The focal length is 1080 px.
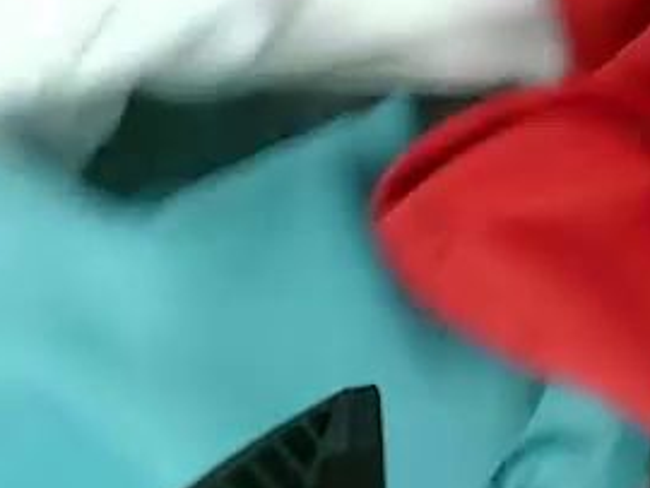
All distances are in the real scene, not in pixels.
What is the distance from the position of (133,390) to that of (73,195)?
0.037 m

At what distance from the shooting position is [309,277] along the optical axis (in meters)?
0.198

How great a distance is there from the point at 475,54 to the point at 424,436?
90mm

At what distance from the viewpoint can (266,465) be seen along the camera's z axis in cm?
11.7

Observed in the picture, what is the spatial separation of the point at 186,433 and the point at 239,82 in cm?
9.1

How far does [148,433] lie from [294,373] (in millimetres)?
28

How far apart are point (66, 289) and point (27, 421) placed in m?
0.030

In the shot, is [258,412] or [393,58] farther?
[393,58]

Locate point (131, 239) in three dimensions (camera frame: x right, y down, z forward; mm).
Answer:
(-34, -1, 195)

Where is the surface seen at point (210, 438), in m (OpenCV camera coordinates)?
(-0.020, 0.035, 0.197)

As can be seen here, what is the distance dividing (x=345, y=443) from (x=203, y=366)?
0.264ft

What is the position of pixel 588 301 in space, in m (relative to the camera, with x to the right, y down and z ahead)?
(0.049, 0.011, 0.197)

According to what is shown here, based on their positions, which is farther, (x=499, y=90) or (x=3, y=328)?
(x=499, y=90)

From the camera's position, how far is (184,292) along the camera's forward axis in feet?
0.639

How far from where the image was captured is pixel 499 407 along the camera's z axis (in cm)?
20.8

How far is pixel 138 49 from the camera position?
0.220 meters

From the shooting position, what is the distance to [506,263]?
0.196 metres

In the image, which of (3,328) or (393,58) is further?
(393,58)

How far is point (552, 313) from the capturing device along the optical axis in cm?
19.7

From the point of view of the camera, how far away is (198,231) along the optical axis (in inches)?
7.75

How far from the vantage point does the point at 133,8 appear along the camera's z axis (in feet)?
0.711
